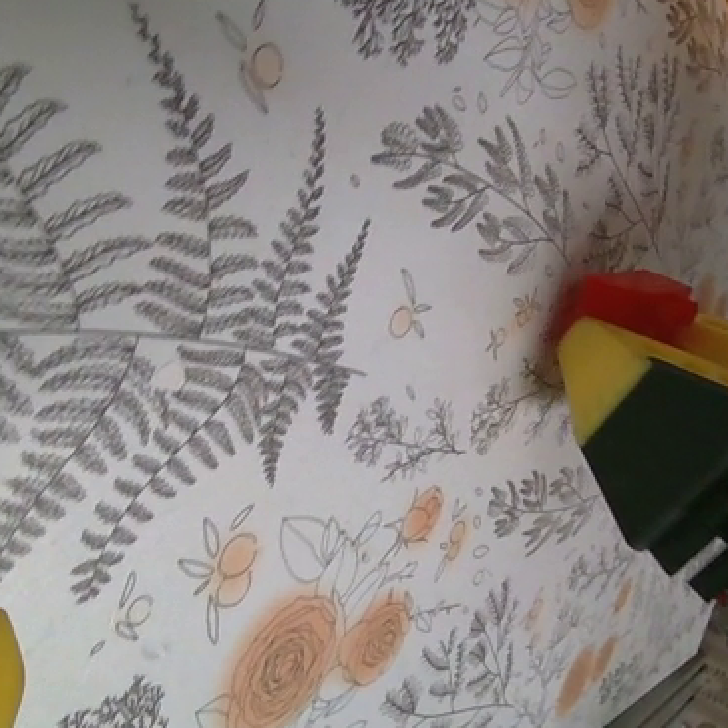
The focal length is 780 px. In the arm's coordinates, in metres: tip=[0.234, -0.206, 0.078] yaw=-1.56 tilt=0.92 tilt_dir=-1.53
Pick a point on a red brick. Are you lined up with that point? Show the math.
Red brick: pixel (629, 297)
Where the gripper would land if it went straight down: (90, 464)
Offset right in the picture ≈ 0.176 m
Offset up in the picture ≈ -0.018 m (measured parallel to the ground, though from here the point appears above the landing spot)
Picture right, in the arm's axes = (cos(yaw), sin(yaw)) = (cos(-1.56), sin(-1.56)) = (0.011, -1.000)
Picture up, in the arm's axes = (-sin(yaw), cos(yaw)) = (1.000, 0.011)
Move = offset right × picture right + offset up × picture up = 0.176 × (0.011, -1.000) + (-0.018) × (1.000, 0.011) = (-0.016, -0.176) m
Goal = tip + move = (0.234, -0.206) + (-0.016, -0.176) = (0.218, -0.382) m
Length of the move = √((-0.016)² + (-0.176)²) = 0.177 m
Lined up (within 0.02 m)? 0.177 ≥ 0.02, so no
